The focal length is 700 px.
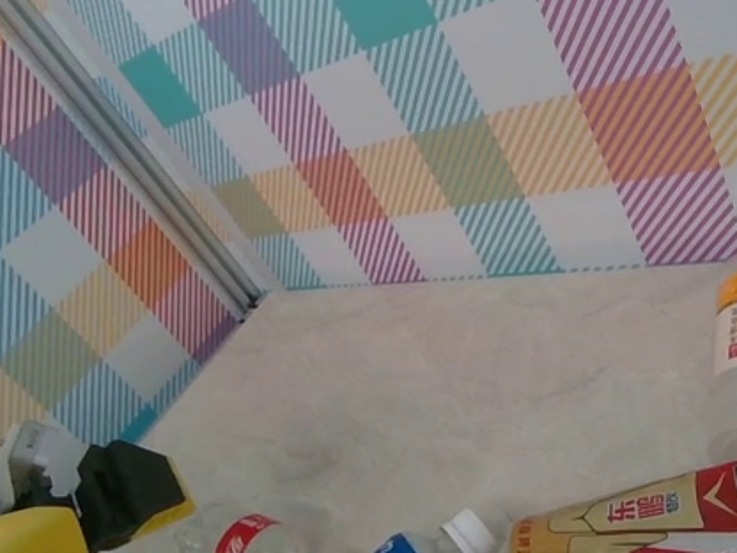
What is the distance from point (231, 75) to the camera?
73.3 cm

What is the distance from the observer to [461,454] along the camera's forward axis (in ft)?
1.748

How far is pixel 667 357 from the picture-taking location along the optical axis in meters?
0.494

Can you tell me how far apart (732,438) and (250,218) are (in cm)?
66.1

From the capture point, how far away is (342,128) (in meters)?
0.698

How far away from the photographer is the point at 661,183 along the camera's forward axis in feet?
1.770

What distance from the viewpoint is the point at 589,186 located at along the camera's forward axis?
1.906 ft

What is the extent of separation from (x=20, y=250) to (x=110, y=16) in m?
0.287

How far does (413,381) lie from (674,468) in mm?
262

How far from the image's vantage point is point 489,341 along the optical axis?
62.2 cm

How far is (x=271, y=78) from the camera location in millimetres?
704

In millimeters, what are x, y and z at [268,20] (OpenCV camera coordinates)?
(-92, -237, 651)

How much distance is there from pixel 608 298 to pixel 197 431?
46.3 cm

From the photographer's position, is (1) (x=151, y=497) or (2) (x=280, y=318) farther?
(2) (x=280, y=318)

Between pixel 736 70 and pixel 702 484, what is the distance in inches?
11.03

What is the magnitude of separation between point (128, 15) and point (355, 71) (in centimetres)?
28.2

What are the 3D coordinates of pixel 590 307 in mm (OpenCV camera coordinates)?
(190, 26, 582)

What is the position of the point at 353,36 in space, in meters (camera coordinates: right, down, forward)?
(-0.012, -0.210, 0.611)

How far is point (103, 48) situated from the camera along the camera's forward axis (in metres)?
0.818

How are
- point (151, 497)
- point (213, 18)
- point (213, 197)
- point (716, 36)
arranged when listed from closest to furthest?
point (151, 497)
point (716, 36)
point (213, 18)
point (213, 197)

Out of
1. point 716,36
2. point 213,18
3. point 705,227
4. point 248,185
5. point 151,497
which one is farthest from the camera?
point 248,185

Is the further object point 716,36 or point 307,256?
point 307,256

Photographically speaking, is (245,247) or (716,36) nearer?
(716,36)
